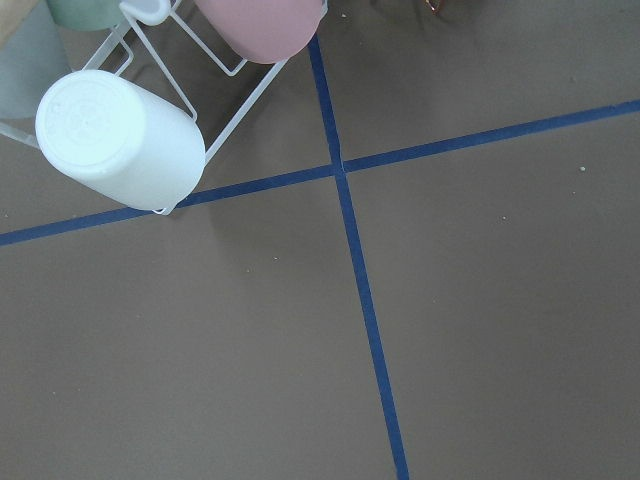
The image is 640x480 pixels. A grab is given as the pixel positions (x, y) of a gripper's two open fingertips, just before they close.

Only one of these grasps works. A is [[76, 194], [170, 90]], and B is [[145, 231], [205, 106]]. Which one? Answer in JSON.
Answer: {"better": "A", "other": "slips"}

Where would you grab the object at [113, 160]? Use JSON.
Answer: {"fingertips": [[89, 207], [159, 79]]}

